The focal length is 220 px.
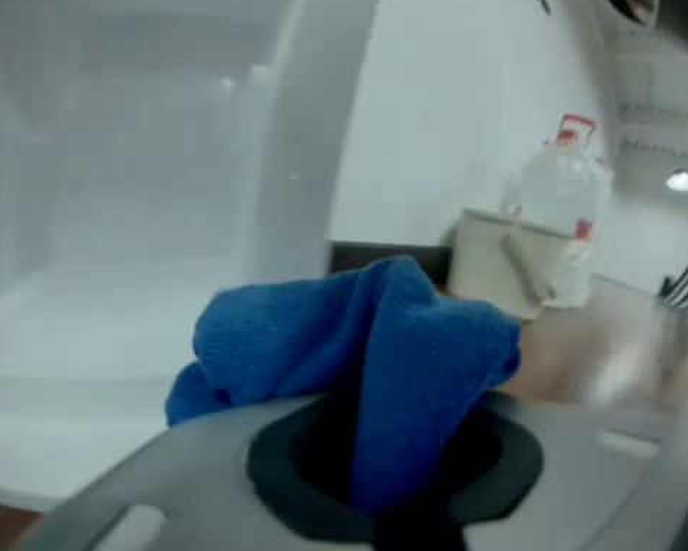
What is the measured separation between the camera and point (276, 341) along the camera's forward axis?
9.2cm

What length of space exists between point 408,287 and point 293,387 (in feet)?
0.213

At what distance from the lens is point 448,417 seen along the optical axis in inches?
2.36

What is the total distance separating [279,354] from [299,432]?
0.034 metres

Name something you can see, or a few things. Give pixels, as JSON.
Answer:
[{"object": "cloth", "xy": [356, 346]}]

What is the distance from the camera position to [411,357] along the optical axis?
6.7 cm

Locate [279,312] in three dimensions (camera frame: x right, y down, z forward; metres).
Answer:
(-0.029, 0.017, 0.098)

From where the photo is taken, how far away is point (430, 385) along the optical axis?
62 mm

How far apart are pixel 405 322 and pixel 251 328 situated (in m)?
0.066

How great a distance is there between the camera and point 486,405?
0.201 ft

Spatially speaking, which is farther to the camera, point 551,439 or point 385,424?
point 385,424

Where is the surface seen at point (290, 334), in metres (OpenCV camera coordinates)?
(-0.023, 0.026, 0.094)

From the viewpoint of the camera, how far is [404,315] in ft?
0.241

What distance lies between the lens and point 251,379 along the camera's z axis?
0.088 metres

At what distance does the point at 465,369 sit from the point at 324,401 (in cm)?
5.7

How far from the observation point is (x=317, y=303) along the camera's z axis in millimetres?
99
